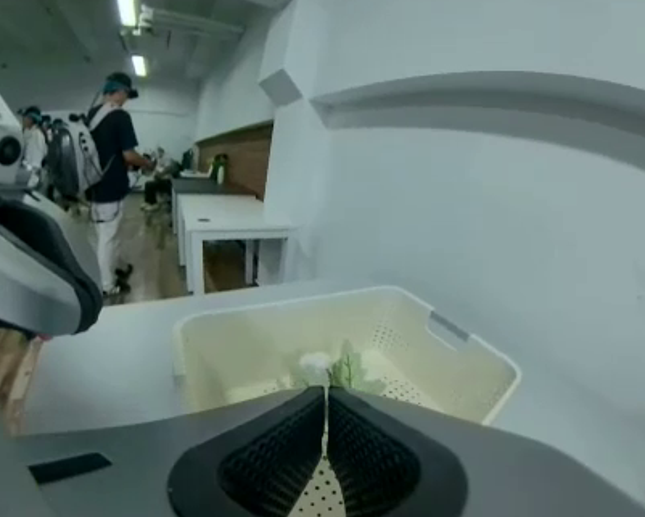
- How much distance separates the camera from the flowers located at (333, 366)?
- 28.7 cm
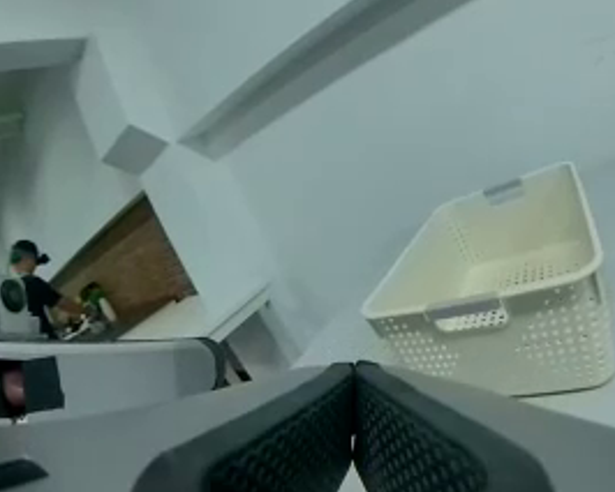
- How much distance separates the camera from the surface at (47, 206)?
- 287.0 cm
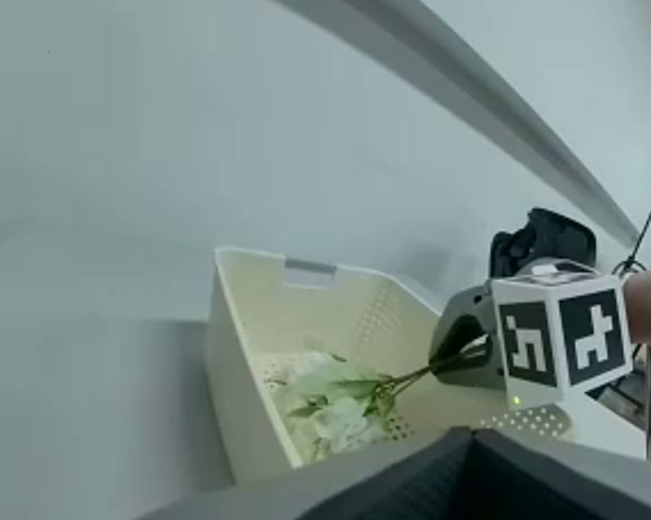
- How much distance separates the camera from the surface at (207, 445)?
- 34.1 cm
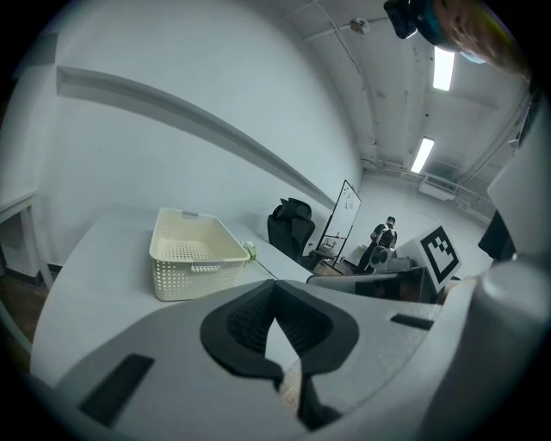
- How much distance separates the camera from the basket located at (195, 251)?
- 49.3 cm
